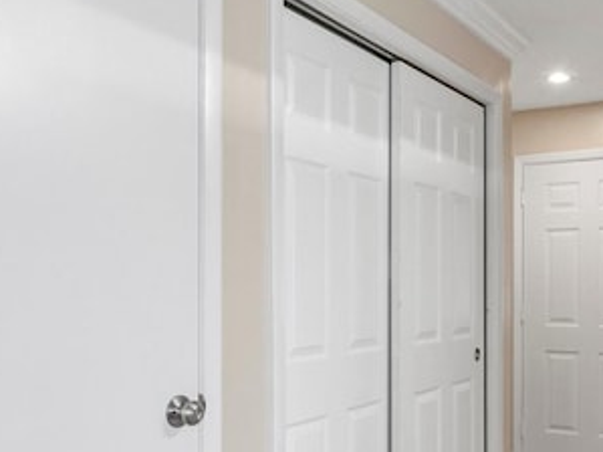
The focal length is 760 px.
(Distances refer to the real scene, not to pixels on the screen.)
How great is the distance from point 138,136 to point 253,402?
2.37ft

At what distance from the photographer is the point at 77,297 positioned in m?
1.57

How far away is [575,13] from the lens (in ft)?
10.4

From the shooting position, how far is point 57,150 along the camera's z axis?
5.11 feet

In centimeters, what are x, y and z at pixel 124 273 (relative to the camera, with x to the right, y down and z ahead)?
(-36, 10, 166)

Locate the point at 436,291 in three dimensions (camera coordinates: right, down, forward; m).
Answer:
(0.53, 0.26, 2.93)

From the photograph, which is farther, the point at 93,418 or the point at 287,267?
the point at 287,267

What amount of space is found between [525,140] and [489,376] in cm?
218

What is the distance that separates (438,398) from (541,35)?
5.86 ft

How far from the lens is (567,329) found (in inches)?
184

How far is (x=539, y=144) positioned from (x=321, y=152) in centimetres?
293

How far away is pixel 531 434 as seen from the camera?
189 inches

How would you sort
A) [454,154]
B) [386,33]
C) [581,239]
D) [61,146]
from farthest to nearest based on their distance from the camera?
[581,239]
[454,154]
[386,33]
[61,146]

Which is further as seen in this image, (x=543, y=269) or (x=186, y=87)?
(x=543, y=269)

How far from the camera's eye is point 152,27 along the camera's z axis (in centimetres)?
175

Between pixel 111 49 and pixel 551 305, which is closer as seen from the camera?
pixel 111 49

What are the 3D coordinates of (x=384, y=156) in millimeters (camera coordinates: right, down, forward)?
(299, -247, 2700)

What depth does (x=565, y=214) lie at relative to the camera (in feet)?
15.5

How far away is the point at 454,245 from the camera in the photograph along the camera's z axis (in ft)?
10.1

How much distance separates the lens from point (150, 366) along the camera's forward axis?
1.70m

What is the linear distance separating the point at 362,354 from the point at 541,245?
2.67 metres

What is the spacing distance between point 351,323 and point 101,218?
43.2 inches

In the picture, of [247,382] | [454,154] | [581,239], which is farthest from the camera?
[581,239]
